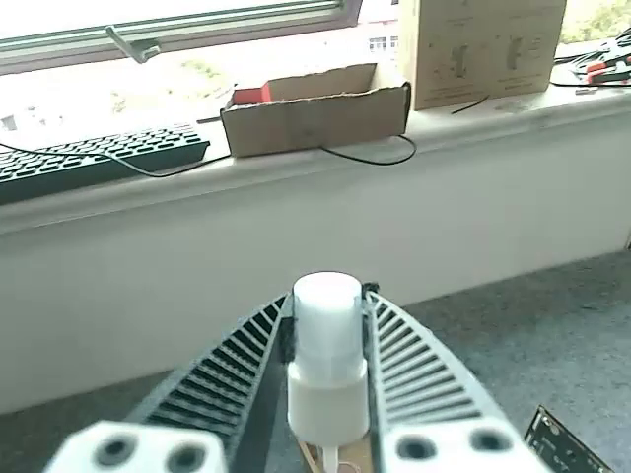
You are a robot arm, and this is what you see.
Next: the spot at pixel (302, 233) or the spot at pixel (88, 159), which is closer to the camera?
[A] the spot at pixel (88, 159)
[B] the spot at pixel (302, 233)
A
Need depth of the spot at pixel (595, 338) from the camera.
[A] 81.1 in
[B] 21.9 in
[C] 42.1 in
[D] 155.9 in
B
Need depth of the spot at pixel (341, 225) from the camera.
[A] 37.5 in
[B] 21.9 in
B
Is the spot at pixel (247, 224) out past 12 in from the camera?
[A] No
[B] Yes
B
